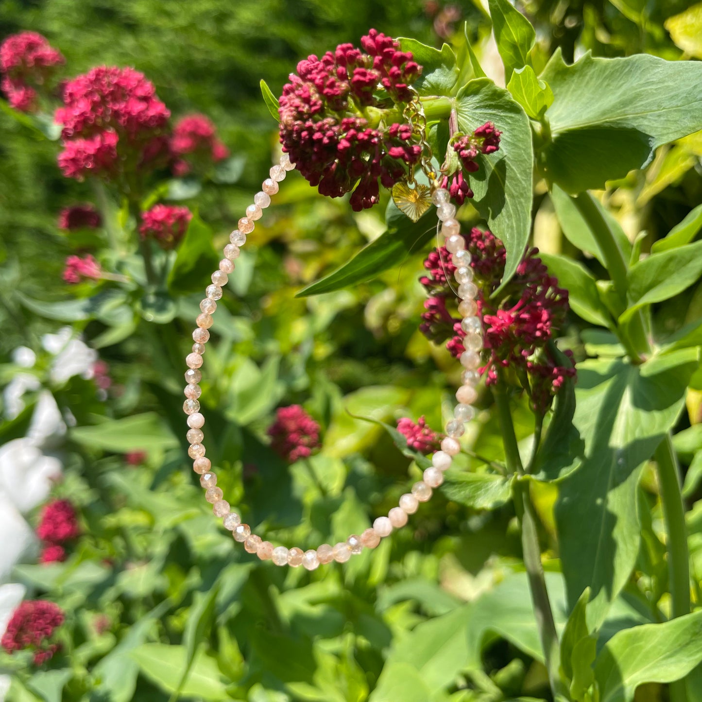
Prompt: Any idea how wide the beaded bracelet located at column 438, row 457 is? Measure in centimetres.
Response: 5.3 centimetres

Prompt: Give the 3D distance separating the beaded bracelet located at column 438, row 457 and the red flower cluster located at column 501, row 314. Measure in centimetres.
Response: 2.8 centimetres

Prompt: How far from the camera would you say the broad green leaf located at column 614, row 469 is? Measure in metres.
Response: 0.194 metres

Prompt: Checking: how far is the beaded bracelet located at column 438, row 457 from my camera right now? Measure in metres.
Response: 0.175 metres

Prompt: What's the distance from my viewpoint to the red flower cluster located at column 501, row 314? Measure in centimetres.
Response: 17.7 centimetres

